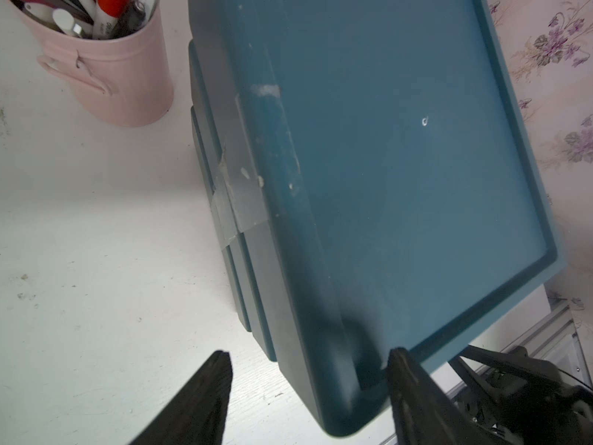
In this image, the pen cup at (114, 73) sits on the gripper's left.
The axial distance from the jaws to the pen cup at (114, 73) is 16.2 cm.
